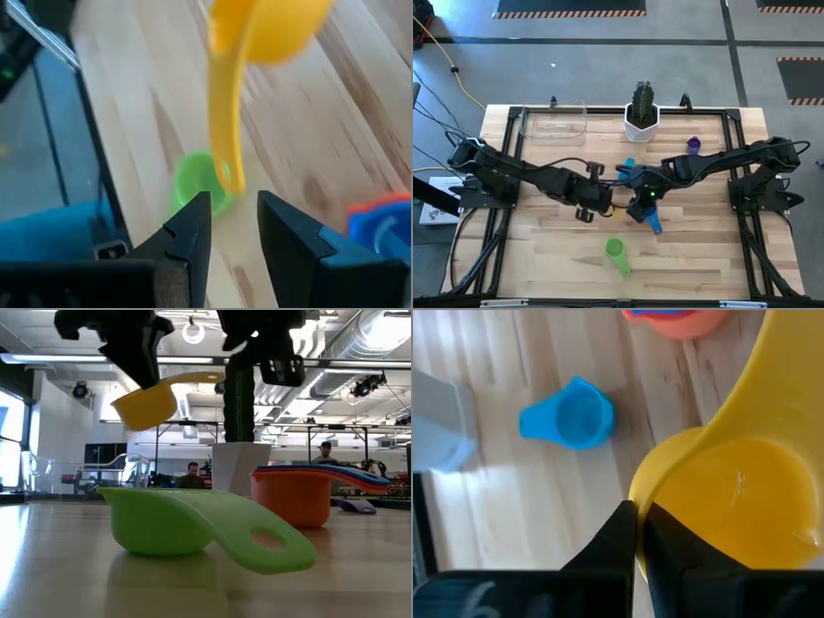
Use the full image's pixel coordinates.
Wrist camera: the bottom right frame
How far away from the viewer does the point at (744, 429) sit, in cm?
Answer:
That's 9.1 cm.
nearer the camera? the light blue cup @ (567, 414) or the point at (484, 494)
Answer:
Should be the light blue cup @ (567, 414).
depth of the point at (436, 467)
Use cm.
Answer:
The camera is 34.0 cm from the point at (436, 467).
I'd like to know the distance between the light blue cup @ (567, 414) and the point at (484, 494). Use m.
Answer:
Roughly 0.172 m.
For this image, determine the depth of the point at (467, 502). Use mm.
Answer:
370 mm.
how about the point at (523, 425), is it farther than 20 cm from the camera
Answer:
Yes
